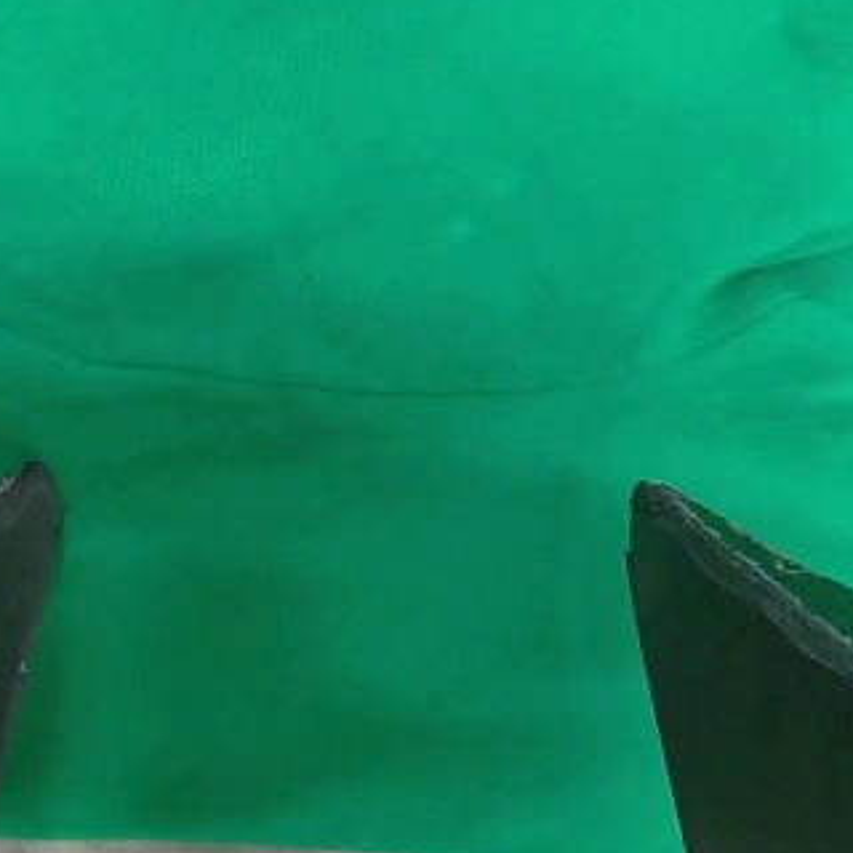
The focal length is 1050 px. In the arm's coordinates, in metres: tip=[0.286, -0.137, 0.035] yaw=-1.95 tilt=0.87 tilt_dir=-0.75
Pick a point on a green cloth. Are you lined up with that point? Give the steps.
Green cloth: at (369, 145)
Where the gripper would land if lowered vertically: (302, 480)
Offset right in the picture ≈ 0.010 m
Offset up in the picture ≈ 0.053 m
Picture right, in the arm's axes = (cos(yaw), sin(yaw)) = (cos(-1.95), sin(-1.95)) = (-0.370, -0.929)
Picture up, in the arm's axes = (-sin(yaw), cos(yaw)) = (0.929, -0.370)
Move = offset right × picture right + offset up × picture up = 0.010 × (-0.370, -0.929) + 0.053 × (0.929, -0.370) = (0.046, -0.029) m
New position = tip + move = (0.286, -0.137) + (0.046, -0.029) = (0.332, -0.166) m
Length of the move = √(0.046² + (-0.029)²) = 0.054 m
Lined up (within 0.02 m)? 0.054 ≥ 0.02, so no
